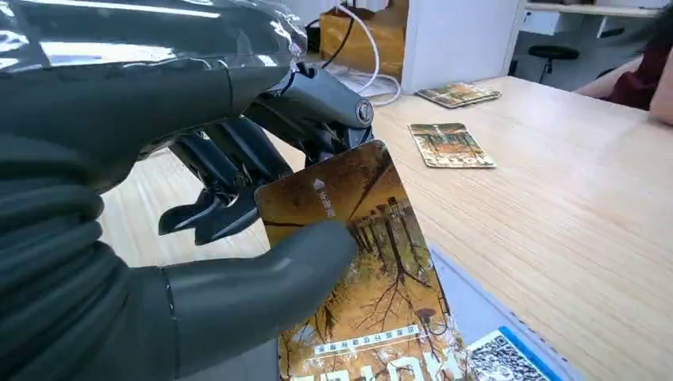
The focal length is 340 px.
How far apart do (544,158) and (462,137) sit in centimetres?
4.9

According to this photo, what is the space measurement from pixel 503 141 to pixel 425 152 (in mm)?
53

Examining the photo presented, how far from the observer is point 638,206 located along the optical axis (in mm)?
153

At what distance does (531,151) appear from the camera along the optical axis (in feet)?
0.66

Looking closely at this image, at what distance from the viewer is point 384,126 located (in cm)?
24.4

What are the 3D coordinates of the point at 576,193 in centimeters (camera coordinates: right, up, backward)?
(11.5, 0.0, -16.5)

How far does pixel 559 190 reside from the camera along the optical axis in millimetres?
168

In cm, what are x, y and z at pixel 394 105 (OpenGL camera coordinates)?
(4.3, 7.2, -28.1)

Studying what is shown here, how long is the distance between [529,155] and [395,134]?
82mm

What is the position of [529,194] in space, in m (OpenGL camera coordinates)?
(0.092, -0.001, -0.166)

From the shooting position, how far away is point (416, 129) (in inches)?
9.23

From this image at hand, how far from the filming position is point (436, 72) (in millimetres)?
333

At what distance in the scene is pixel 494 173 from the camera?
184mm

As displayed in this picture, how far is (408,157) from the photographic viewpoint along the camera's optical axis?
0.20 meters

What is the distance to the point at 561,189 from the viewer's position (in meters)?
0.17
